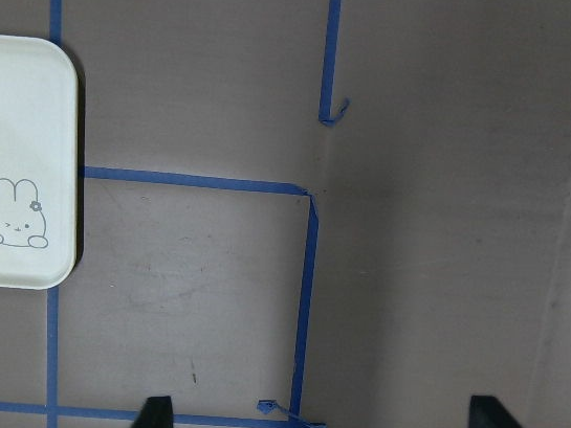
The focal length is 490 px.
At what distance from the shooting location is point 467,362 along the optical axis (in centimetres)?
48.1

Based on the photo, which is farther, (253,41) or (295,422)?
(295,422)

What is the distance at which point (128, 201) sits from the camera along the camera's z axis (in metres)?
0.45

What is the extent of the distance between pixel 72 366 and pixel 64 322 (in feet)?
0.15

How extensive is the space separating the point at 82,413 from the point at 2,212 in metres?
0.21

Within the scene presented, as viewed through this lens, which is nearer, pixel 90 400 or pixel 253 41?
pixel 253 41

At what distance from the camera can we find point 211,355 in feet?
1.55

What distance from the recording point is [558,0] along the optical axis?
0.43 m

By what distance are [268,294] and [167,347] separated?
113mm

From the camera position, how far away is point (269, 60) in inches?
17.15

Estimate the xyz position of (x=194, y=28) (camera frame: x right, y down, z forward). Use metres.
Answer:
(-0.080, -0.162, 0.430)

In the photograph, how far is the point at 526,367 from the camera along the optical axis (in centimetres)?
48.4

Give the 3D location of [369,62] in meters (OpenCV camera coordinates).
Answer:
(0.075, -0.135, 0.438)

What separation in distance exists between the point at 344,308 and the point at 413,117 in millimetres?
191

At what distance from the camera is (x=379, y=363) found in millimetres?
479

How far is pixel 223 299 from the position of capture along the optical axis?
18.33 inches

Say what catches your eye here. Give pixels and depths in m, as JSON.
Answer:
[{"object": "tray", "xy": [7, 113], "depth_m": 0.435}]
